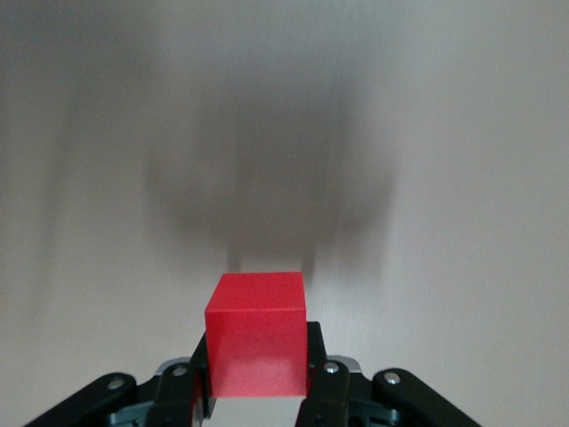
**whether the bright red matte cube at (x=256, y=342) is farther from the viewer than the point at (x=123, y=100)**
no

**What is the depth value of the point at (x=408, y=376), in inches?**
4.3 in

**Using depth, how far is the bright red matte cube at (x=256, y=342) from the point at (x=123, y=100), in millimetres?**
153 mm

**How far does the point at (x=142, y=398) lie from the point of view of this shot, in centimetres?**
10.9 cm

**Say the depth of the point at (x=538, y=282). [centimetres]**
19.1 cm

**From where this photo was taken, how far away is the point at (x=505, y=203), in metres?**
0.188 m

